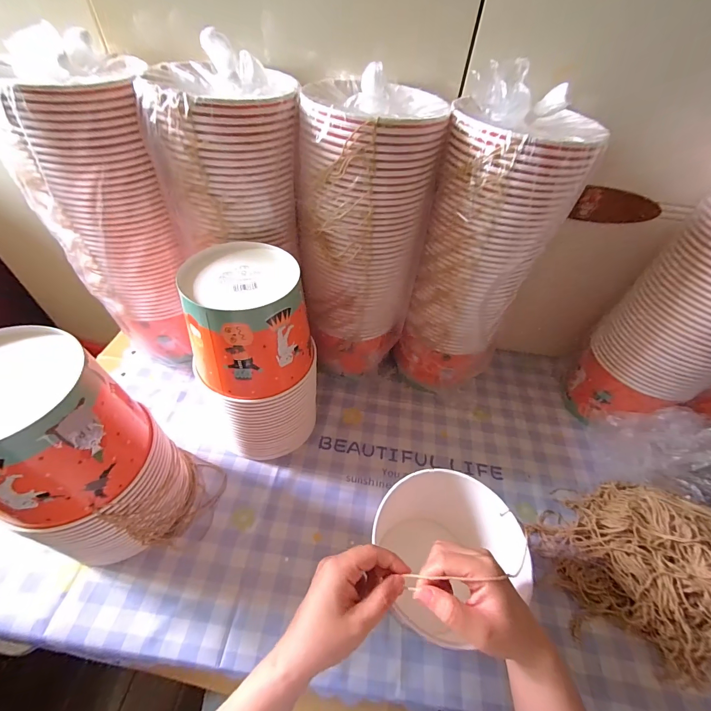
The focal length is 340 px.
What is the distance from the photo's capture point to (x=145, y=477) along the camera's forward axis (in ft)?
1.29

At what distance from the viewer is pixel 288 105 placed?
1.191ft

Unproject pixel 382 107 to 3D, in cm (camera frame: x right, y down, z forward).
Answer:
(2.9, -27.2, 37.3)

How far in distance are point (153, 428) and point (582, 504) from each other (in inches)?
24.63

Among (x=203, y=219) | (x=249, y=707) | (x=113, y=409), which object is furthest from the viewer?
(x=203, y=219)

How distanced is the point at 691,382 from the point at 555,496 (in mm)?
258

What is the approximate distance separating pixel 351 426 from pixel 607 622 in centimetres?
42.8

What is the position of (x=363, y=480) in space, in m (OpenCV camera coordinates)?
(0.012, 0.197, 0.536)

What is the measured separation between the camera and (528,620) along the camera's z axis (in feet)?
0.91

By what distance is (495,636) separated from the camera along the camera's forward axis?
0.26 metres

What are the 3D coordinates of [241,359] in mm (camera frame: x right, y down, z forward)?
(-128, 4, 380)

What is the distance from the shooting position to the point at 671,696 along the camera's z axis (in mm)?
399

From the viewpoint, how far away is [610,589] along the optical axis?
0.46 m

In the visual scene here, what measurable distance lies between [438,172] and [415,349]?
0.880 feet

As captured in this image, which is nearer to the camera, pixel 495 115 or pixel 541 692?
pixel 541 692

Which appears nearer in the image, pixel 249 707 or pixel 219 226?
pixel 249 707

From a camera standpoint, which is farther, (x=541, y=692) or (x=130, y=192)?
(x=130, y=192)

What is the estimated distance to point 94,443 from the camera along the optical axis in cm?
31.6

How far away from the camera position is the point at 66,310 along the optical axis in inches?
39.50

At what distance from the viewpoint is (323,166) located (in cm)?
37.6

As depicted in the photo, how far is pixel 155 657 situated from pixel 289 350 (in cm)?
37.4

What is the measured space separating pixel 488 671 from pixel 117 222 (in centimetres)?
70.2

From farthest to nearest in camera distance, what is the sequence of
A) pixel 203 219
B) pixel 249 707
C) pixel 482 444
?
1. pixel 482 444
2. pixel 203 219
3. pixel 249 707
